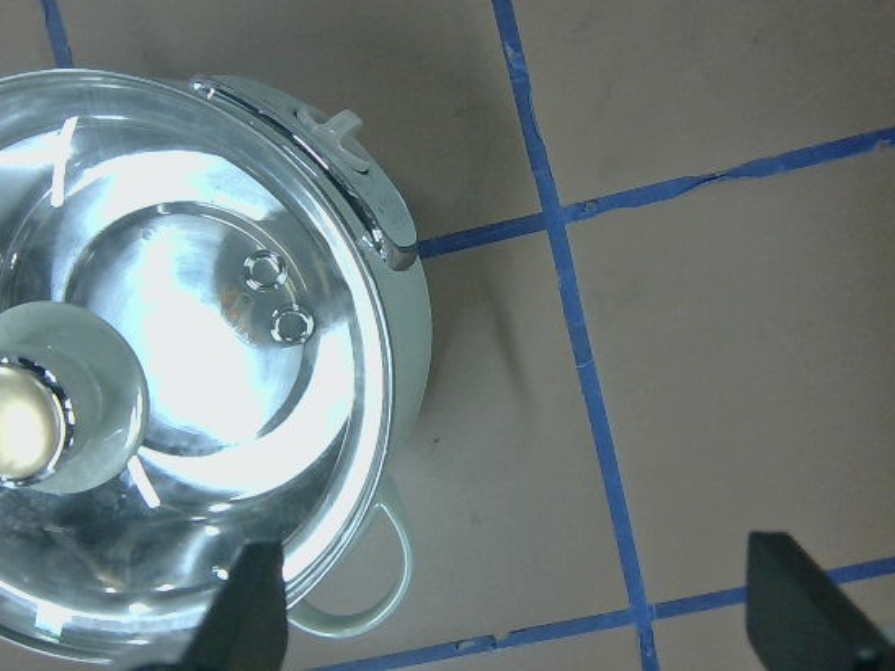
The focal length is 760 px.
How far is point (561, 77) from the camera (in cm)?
40.5
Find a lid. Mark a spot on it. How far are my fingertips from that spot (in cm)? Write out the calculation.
Where the fingertips would meet: pixel (510, 552), depth ≈ 16.0 cm
Lid: pixel (108, 193), depth ≈ 37.0 cm
Ahead = object depth − fingertip depth = 37.0 − 16.0 = 21.0 cm
Right of the fingertips ≈ -18.0 cm
Down from the fingertips ≈ -9.9 cm
Total distance = √(ahead² + right² + down²) = √(21.0² + (-18.0)² + (-9.9)²) = 29.4 cm
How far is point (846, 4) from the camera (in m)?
0.392
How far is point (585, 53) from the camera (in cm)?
40.3
